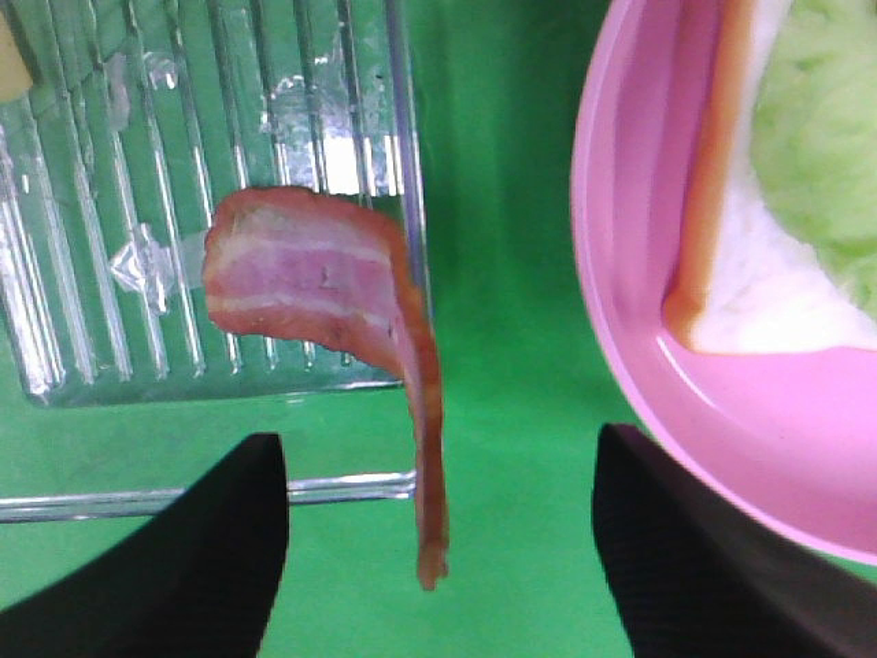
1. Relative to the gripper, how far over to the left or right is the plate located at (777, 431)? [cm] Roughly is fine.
Roughly 10 cm to the right for the plate located at (777, 431).
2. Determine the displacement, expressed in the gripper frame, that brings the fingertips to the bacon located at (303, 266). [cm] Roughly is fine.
About 4 cm to the left, 1 cm up and 8 cm forward.
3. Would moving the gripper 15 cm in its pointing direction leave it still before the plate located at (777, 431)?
Nope.
